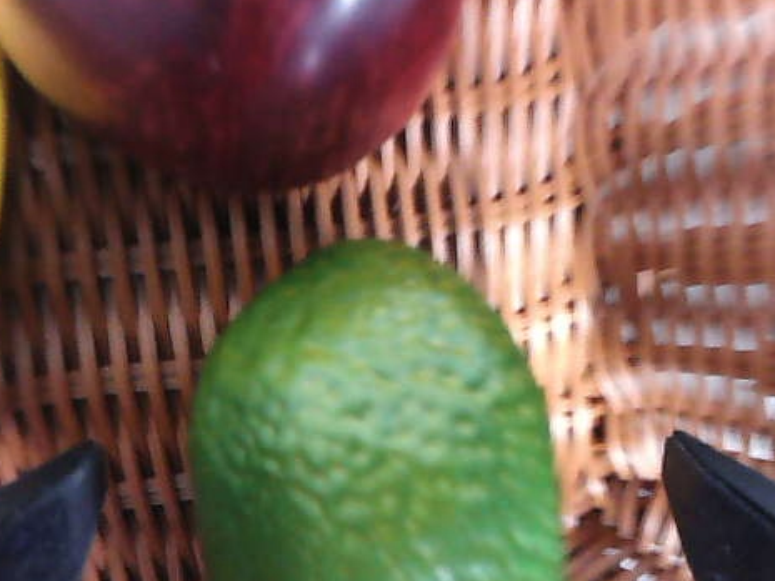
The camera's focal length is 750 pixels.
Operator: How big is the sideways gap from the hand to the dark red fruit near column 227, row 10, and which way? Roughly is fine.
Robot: left: 2cm
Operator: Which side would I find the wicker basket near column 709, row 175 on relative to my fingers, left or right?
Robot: right
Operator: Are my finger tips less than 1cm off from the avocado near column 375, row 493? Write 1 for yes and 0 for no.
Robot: 0
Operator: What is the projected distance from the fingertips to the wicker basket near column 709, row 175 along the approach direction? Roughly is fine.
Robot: 2cm
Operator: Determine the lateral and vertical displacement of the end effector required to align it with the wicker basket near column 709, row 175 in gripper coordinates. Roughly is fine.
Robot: right: 5cm / up: 4cm
